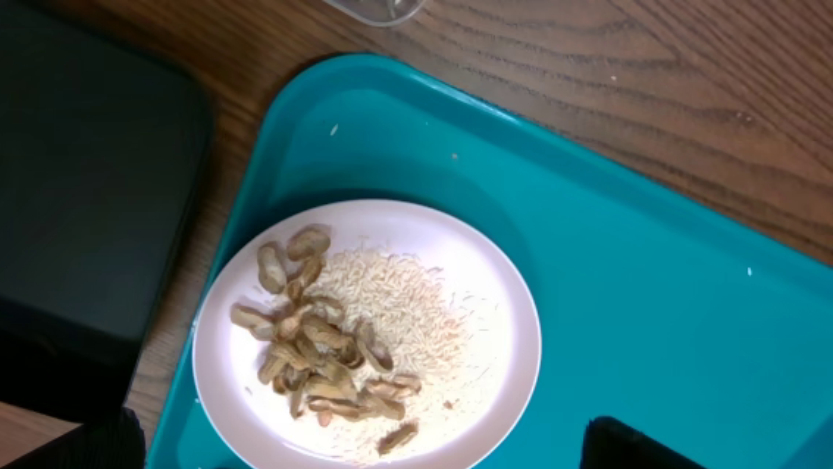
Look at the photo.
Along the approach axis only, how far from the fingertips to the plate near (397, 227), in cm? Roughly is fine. 16 cm.
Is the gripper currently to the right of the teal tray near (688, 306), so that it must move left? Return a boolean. False
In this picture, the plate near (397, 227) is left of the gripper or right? Right.
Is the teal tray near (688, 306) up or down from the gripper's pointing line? Down.
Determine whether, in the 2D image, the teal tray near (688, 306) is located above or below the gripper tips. Above.
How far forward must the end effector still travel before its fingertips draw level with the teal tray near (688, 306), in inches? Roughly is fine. 7 in.
